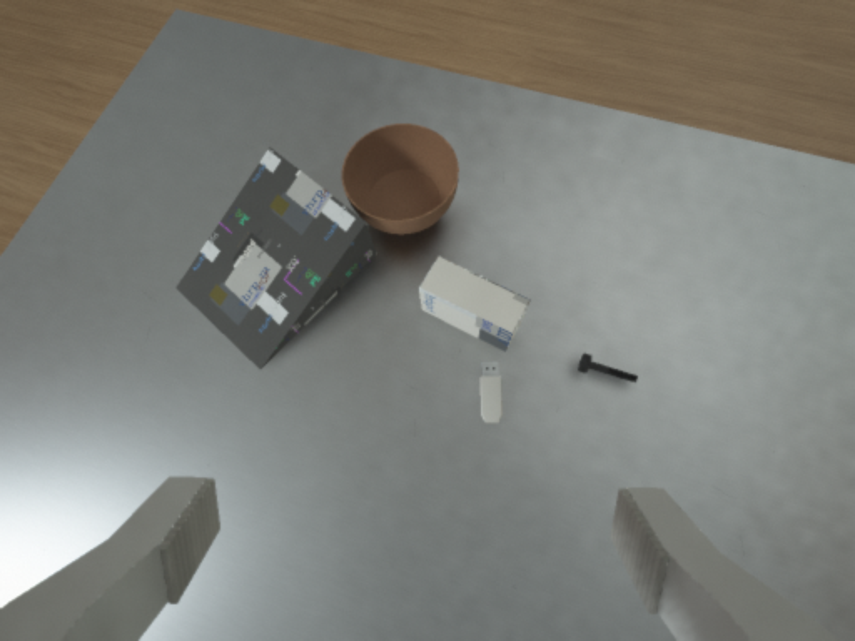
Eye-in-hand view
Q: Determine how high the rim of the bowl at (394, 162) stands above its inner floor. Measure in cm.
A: 3.9
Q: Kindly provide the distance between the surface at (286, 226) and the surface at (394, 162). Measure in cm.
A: 11.3
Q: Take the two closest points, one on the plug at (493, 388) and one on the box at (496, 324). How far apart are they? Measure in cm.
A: 1.0
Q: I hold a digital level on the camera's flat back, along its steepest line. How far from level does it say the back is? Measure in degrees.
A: 20
